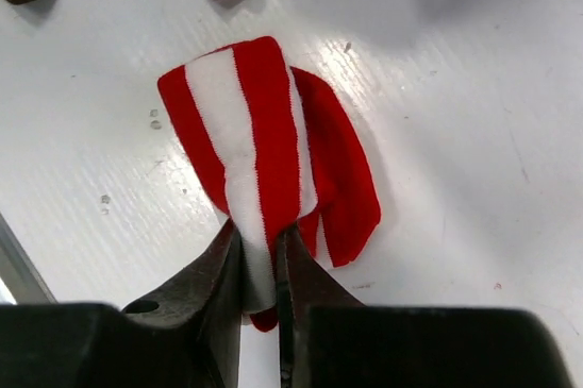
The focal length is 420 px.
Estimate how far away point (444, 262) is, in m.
0.159
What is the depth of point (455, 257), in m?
0.159
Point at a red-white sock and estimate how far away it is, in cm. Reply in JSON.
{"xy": [266, 134], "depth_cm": 12.6}
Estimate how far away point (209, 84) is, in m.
0.127
